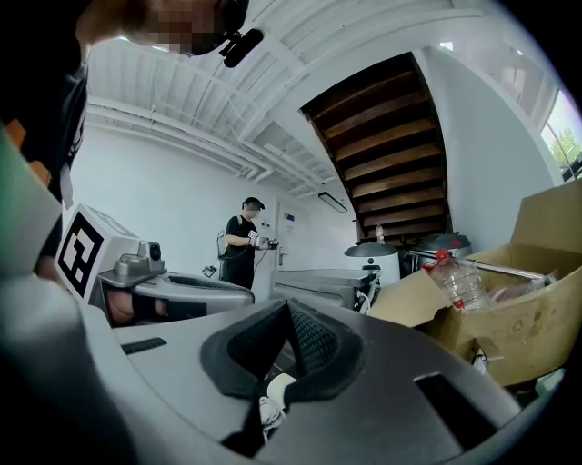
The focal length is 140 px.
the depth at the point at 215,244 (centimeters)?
176.1 centimeters
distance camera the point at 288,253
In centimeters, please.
261.3 centimeters
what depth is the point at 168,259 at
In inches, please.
52.1 inches
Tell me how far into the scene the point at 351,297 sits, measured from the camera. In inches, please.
18.1 inches
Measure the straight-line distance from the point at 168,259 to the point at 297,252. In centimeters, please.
217.6 centimeters
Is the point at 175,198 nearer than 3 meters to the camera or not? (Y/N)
Y
